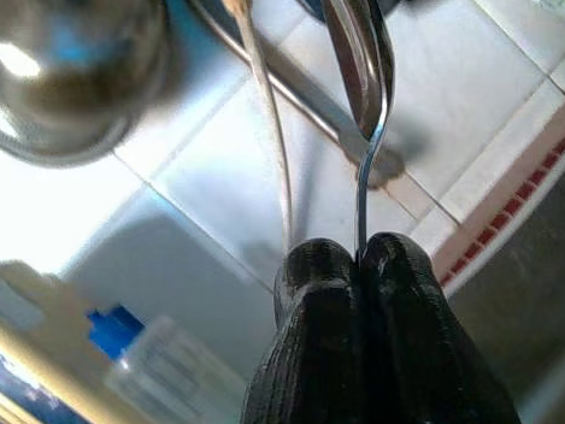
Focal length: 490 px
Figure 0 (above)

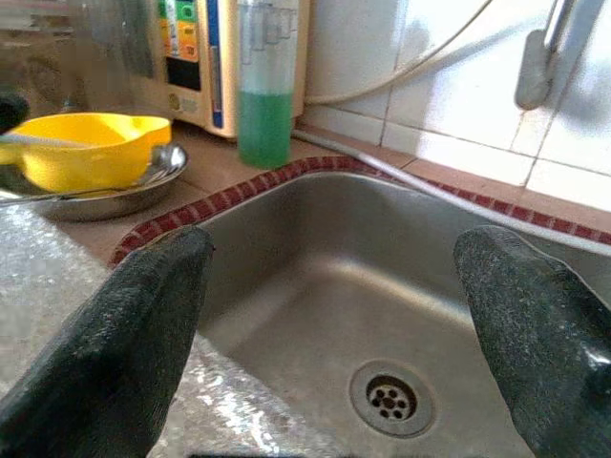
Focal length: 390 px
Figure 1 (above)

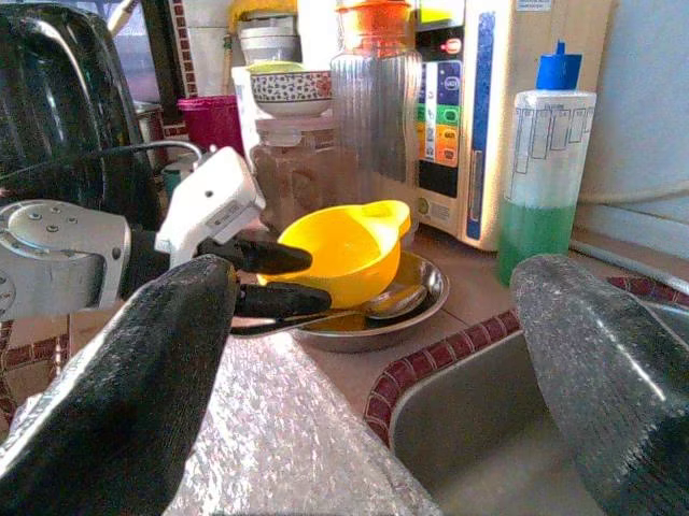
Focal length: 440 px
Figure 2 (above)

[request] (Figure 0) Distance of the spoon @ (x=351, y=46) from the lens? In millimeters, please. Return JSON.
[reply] {"result_mm": 122}
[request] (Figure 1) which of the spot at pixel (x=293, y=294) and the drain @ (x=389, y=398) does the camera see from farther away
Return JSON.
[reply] {"result": "spot at pixel (x=293, y=294)"}
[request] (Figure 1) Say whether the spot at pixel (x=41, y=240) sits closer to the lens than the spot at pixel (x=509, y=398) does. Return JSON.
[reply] {"result": false}
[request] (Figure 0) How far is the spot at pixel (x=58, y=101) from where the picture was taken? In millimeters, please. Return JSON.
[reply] {"result_mm": 398}
